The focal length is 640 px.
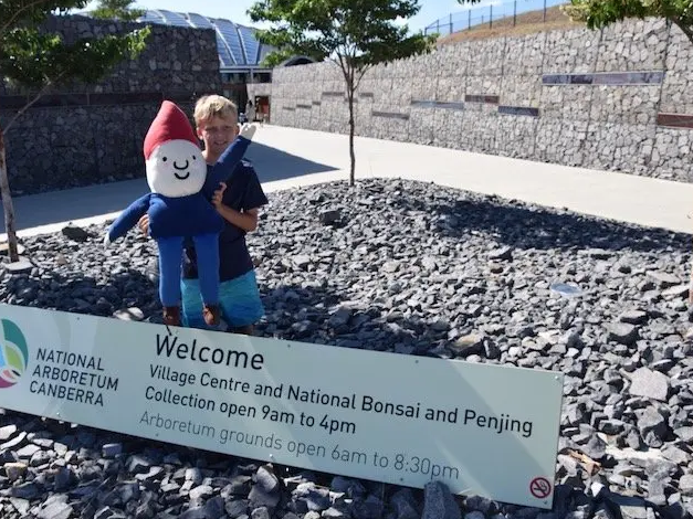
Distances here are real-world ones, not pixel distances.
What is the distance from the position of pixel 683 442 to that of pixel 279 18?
29.9 feet

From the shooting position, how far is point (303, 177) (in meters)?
13.6

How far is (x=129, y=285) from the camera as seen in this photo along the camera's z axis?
580cm

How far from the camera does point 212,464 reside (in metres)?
3.17

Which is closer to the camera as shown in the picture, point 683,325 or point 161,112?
point 161,112

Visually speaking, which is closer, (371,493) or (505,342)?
(371,493)

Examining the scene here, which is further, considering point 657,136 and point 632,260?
point 657,136

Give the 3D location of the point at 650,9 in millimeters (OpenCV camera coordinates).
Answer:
(2056, -1697, 4498)

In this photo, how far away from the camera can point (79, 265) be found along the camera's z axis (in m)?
6.60

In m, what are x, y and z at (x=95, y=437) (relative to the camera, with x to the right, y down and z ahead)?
(-1.35, 0.96, 3.39)

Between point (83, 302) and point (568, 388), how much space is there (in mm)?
3803

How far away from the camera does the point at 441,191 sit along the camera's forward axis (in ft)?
35.7

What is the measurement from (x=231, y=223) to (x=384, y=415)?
4.12ft

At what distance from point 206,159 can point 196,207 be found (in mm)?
331

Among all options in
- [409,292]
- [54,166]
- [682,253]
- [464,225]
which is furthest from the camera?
[54,166]

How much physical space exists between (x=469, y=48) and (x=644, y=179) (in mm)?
7358

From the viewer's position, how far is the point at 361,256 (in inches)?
274

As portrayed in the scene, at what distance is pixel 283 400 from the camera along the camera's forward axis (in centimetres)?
297

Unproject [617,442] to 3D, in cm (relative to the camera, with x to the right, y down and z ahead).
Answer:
(140, 95, 341)

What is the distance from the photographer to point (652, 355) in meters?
4.22

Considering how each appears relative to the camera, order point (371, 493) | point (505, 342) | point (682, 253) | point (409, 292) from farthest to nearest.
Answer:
point (682, 253), point (409, 292), point (505, 342), point (371, 493)

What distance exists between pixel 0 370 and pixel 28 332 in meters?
0.29

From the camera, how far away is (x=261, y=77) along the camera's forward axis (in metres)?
48.0
